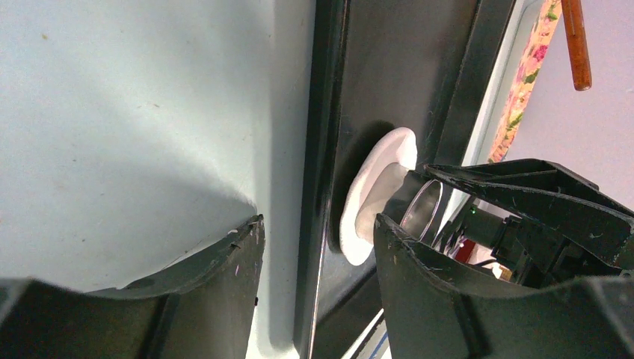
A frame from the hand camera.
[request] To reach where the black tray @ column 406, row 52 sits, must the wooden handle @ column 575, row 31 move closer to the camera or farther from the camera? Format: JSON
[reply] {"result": "closer"}
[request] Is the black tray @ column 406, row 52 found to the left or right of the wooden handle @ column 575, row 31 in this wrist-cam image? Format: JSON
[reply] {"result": "left"}
